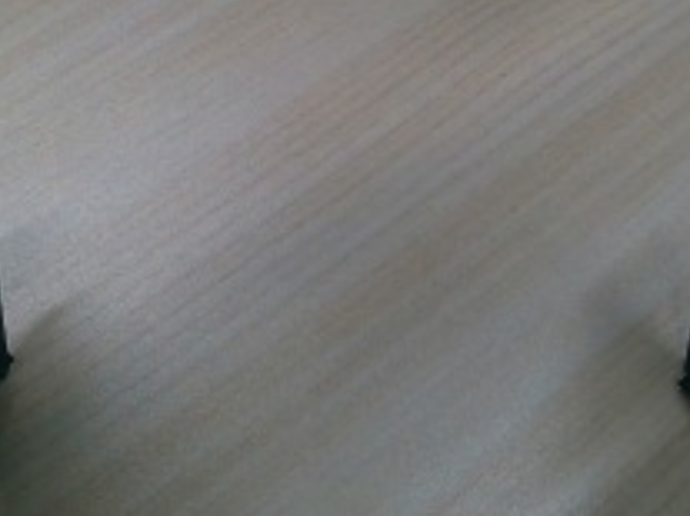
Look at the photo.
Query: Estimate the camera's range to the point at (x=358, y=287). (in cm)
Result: 10.9 cm.
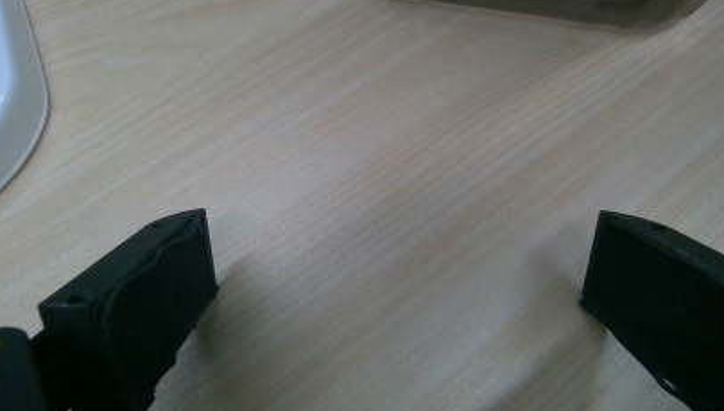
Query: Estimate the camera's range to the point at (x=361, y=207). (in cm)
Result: 11.2 cm.
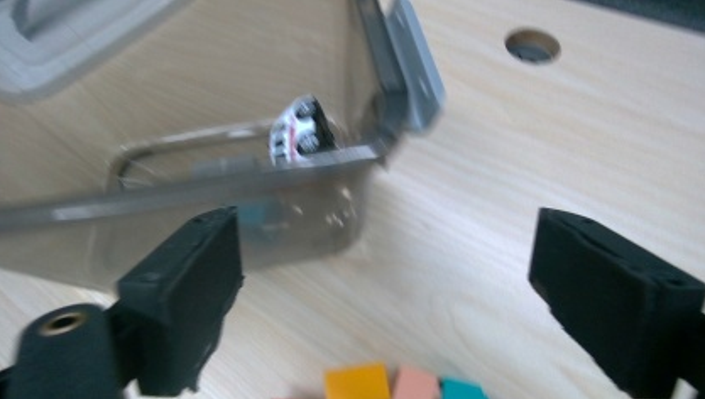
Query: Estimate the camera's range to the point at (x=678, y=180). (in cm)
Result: 26.6 cm.
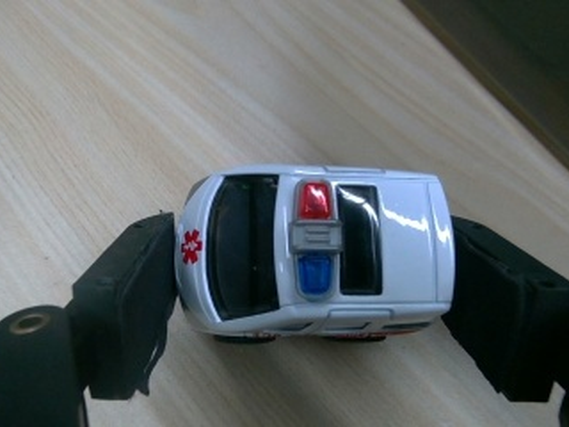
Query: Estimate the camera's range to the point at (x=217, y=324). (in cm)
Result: 7.1 cm.
